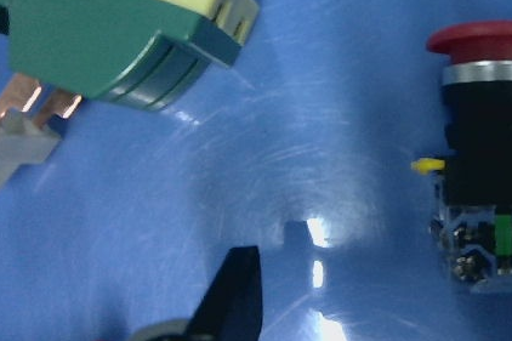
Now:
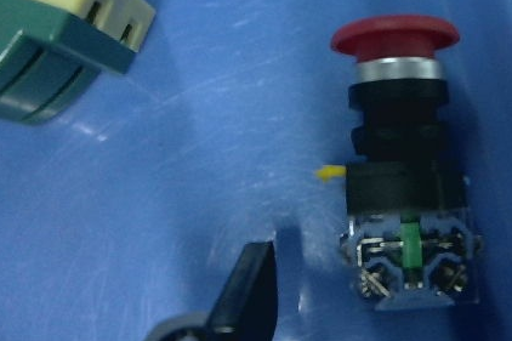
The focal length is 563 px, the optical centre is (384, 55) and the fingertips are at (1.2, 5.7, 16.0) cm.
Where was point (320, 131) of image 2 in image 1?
[411, 123]
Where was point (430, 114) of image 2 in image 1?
out of view
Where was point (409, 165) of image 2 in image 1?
[502, 162]
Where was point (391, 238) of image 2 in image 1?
[485, 227]
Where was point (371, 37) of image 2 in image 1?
[467, 41]
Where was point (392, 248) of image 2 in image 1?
[486, 236]
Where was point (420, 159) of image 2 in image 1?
out of view
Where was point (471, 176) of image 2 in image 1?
out of view
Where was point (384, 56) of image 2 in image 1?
[478, 59]
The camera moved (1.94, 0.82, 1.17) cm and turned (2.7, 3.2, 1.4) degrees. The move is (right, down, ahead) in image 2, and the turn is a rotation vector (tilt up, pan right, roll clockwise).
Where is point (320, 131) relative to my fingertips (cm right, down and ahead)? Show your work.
In image 1: (411, 123)
Lens distortion: small
Corrected for the turn = (411, 123) rotated by (-2.7, -3.2, -1.4) degrees = (382, 150)
Parallax in x = 382 - 320 = 62 px
Pixels from centre = 382 - 384 = -2 px
Depth = (focal length * move right - pixels from centre * move ahead) / parallax = (563 * 1.94 - (-2) * 1.17) / 62 = (1092.22 - (-2.34)) / 62 = 1094.56 / 62 = 17.7 cm
Right of the camera = (x - centre x) * depth / focal length = (320 - 384) * 17.7 / 563 = -2.0 cm
Down from the camera = (y - centre y) * depth / focal length = (131 - 55) * 17.7 / 563 = 2.4 cm
From the fingertips = (right, down, depth) - fingertips = (-2.0, 2.4, 17.7) - (1.2, 5.7, 16.0) = (-3.2, -3.3, 1.7) cm
Would the fingertips close on that exact spot? no
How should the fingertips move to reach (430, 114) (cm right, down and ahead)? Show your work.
In image 1: out of view, so can't triangulate
Depth by eye ≈ 15.6 cm
Right of the camera = (x - centre x) * depth / focal length = (430 - 384) * 15.6 / 563 = 1.3 cm
Down from the camera = (y - centre y) * depth / focal length = (114 - 55) * 15.6 / 563 = 1.6 cm
From the fingertips = (right, down, depth) - fingertips = (1.3, 1.6, 15.6) - (1.2, 5.7, 16.0) = (0.1, -4.1, -0.4) cm
Would the fingertips close on that exact spot? no
